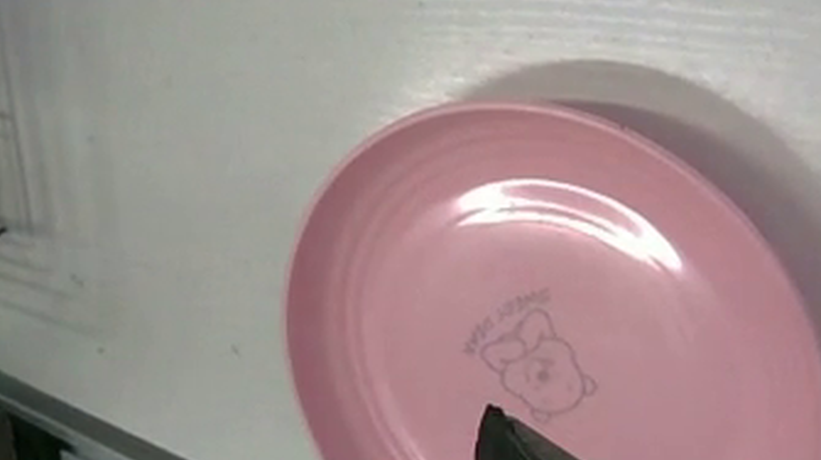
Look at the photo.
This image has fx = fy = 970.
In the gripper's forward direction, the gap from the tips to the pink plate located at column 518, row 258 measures 151 millimeters.
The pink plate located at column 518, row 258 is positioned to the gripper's right.
